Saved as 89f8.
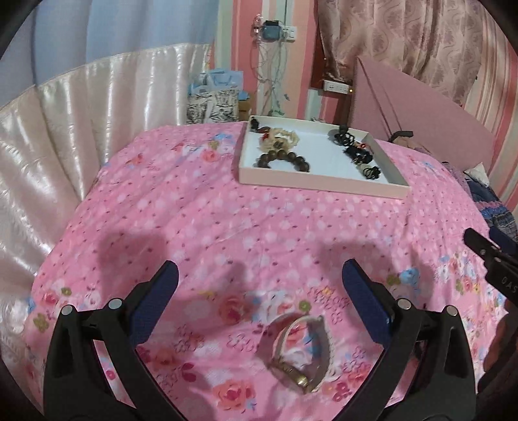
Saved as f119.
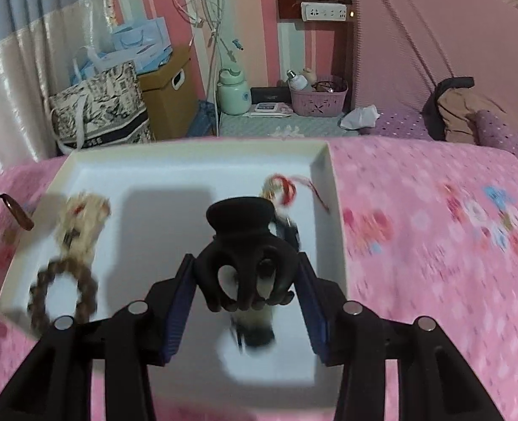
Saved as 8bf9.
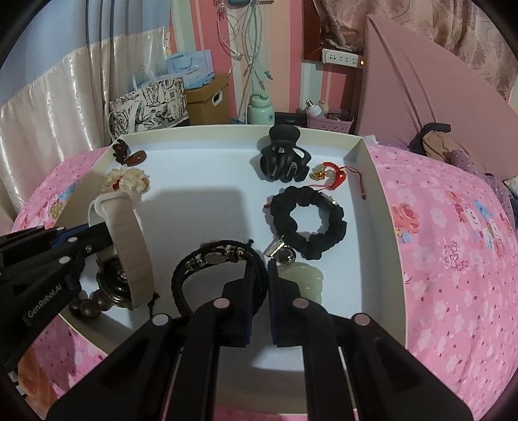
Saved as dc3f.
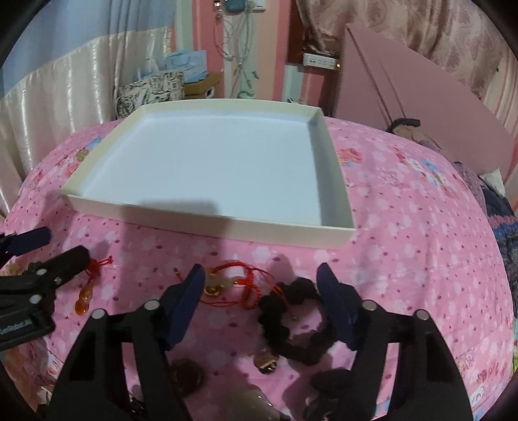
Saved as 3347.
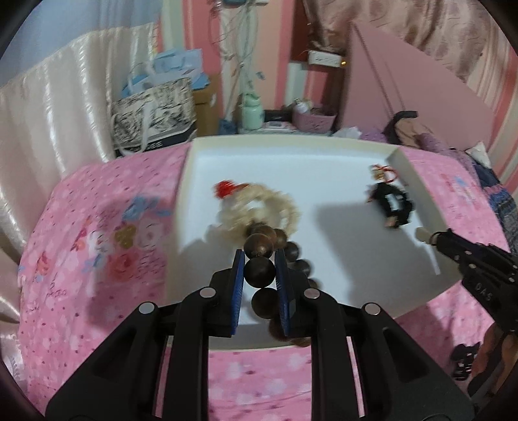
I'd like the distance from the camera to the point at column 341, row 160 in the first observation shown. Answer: Approximately 410 millimeters
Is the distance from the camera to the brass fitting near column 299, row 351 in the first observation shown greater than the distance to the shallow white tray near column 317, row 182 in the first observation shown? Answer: No
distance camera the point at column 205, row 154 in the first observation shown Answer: Approximately 365 millimeters
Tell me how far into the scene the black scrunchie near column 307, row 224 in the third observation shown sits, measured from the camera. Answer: Approximately 167 millimeters
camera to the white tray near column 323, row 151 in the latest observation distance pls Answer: Approximately 281 millimeters
